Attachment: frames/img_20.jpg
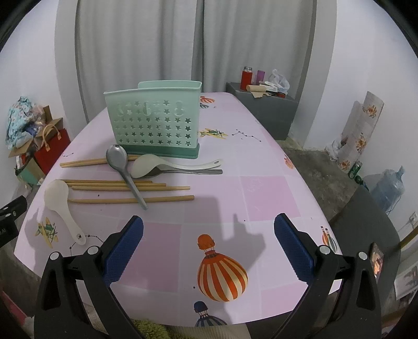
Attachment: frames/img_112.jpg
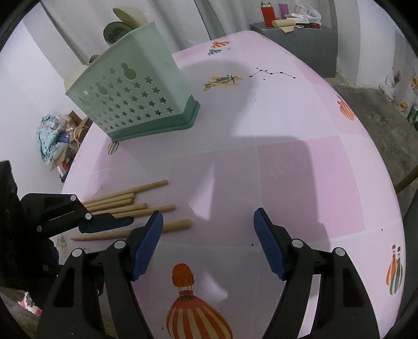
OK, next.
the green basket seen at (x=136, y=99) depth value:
182 mm
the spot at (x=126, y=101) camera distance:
185 mm
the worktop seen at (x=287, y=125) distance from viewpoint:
162 mm
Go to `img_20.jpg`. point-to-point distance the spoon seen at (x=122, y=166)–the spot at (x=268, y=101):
1157 mm
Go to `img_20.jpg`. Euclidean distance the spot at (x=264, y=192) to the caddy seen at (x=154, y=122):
228 mm
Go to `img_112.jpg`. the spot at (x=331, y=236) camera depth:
94 mm
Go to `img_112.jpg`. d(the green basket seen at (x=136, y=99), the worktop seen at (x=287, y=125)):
189 mm
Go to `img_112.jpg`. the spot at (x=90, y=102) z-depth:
190 mm
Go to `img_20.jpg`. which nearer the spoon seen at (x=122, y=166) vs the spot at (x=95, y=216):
the spot at (x=95, y=216)
